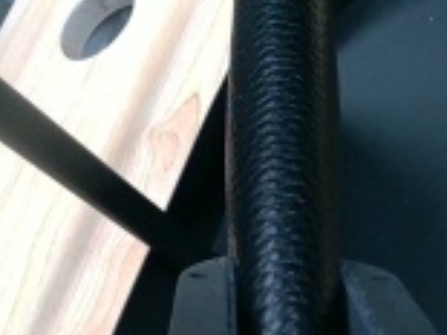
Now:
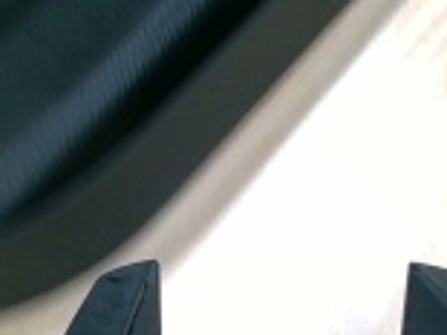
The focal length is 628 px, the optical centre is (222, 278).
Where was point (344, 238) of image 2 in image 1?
out of view
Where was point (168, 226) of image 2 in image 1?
out of view
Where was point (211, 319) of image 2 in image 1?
out of view
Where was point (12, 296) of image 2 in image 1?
out of view
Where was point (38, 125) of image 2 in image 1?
out of view
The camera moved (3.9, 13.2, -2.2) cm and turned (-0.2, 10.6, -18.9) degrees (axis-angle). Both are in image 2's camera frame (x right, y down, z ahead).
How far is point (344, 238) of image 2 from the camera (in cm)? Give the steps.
In image 1: out of view, so can't triangulate
Estimated depth: about 15.7 cm
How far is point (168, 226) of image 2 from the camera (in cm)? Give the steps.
In image 1: out of view, so can't triangulate
Estimated depth: about 16.8 cm
